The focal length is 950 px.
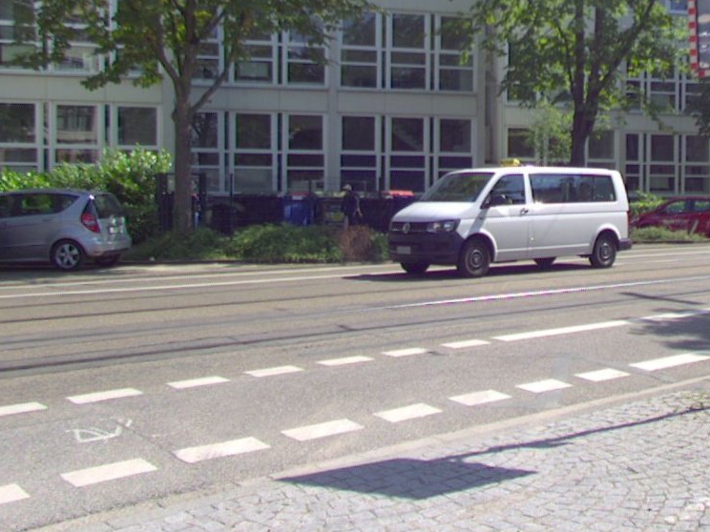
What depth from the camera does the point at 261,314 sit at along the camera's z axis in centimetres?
1261

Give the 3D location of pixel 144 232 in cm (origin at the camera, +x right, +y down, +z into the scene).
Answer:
(-545, -90, 2622)

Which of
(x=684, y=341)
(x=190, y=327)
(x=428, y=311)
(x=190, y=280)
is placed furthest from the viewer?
(x=190, y=280)

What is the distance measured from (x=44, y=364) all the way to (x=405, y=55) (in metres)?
27.1

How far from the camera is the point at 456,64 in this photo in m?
35.2

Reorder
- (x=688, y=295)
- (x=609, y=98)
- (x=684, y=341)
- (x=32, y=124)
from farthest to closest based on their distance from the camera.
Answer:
(x=32, y=124) → (x=609, y=98) → (x=688, y=295) → (x=684, y=341)

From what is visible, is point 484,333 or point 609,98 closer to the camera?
point 484,333

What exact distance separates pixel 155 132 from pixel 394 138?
31.0ft

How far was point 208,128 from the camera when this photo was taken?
38597 millimetres

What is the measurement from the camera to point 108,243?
1954cm

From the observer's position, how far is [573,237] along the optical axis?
1768 centimetres

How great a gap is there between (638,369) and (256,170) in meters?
26.6

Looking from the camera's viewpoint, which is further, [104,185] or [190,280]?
[104,185]

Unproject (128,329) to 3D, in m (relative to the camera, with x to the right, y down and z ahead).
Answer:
(-2.48, 0.68, 11.20)

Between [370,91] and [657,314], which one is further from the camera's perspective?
[370,91]

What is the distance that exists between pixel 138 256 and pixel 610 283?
10791 millimetres

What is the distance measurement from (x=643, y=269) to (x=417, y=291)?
6574 mm

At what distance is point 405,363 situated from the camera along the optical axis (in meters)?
8.67

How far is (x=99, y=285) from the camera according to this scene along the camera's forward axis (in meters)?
17.6

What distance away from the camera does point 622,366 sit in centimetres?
856

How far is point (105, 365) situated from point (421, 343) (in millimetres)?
2996

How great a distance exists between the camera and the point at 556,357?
29.4 feet

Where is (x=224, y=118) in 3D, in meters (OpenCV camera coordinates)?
(-4.40, -5.00, 33.71)
